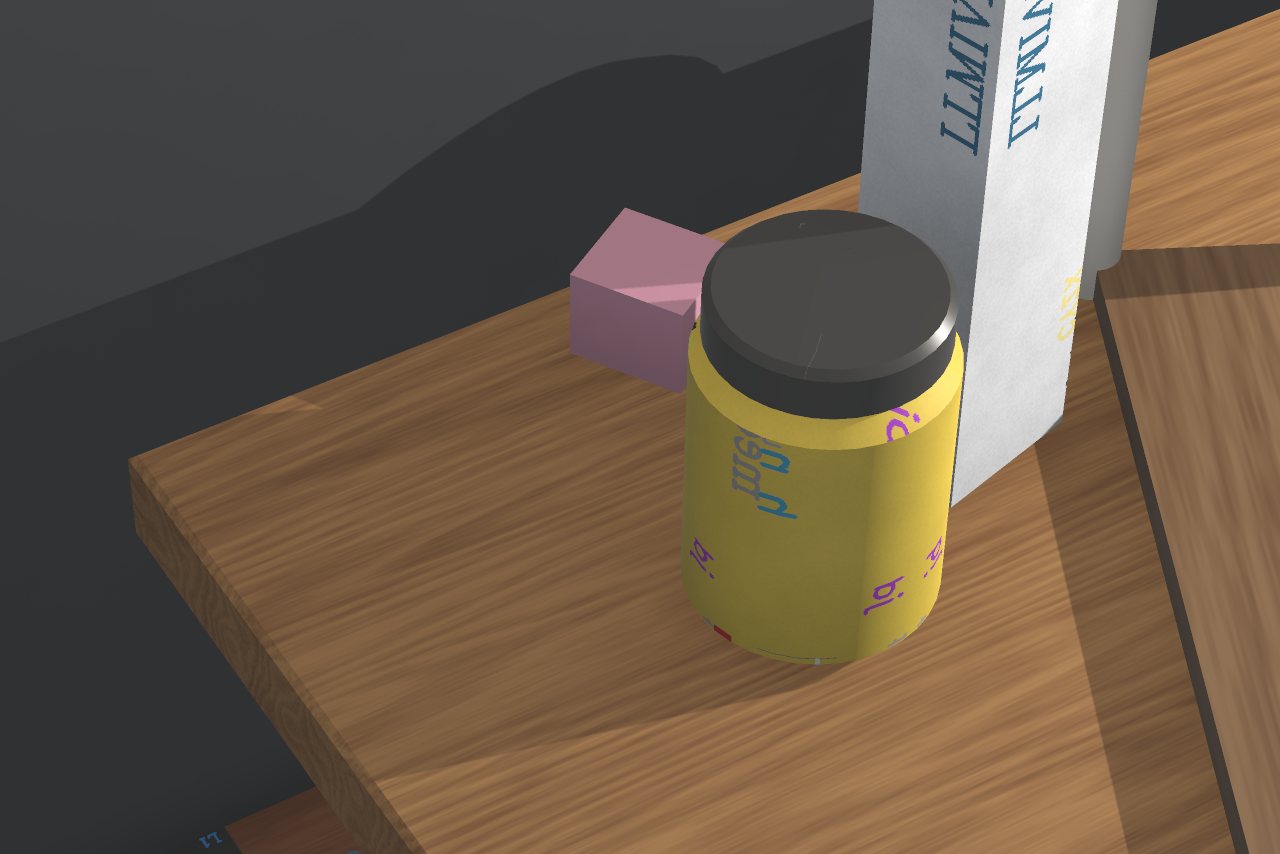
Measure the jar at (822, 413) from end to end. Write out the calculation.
True span ≈ 10.6 cm
Opposite edges: (808, 663), (834, 210)
Span in the image = √((834 - 808)² + (663 - 210)²) = 454 px
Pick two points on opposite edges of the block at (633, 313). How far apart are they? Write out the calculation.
True span ≈ 3.9 cm
Opposite edges: (614, 368), (666, 222)
Span in the image = √((666 - 614)² + (368 - 222)²) = 155 px
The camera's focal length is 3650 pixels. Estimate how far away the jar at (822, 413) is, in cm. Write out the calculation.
Depth = focal length × true span / span in the image = 3650 × 10.6 / 454 = 85.2 cm
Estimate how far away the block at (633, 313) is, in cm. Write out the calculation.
Depth = focal length × true span / span in the image = 3650 × 3.9 / 155 = 91.8 cm
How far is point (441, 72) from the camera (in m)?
1.391
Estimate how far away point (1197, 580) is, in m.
0.867
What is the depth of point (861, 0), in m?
1.494
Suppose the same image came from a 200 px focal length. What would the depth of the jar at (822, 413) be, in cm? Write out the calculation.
Depth = focal length × true span / span in the image = 200 × 10.6 / 454 = 4.7 cm
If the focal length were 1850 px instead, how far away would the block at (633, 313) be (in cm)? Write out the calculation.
Depth = focal length × true span / span in the image = 1850 × 3.9 / 155 = 46.5 cm
